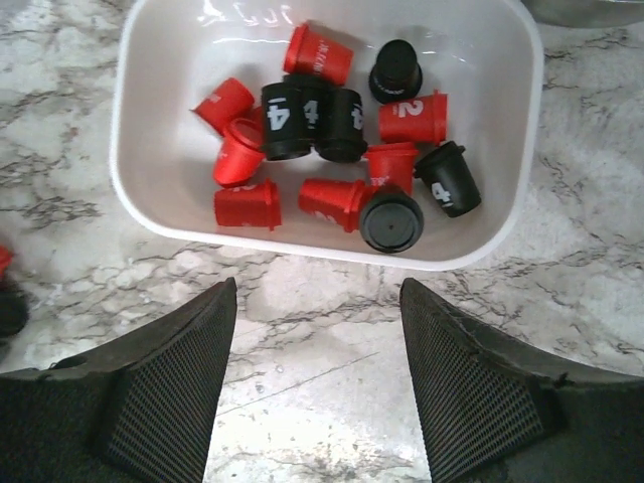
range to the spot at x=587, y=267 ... 27.1 cm
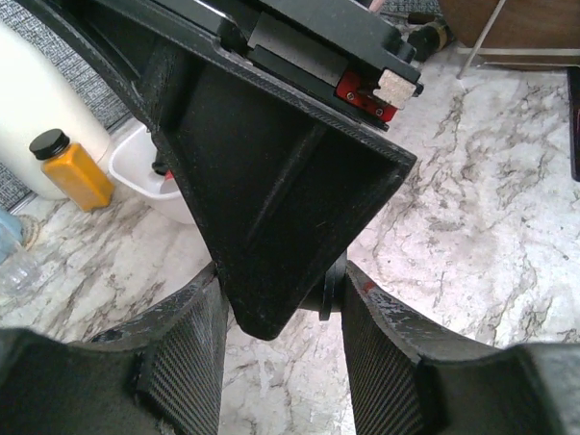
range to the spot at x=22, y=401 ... 3.9 cm
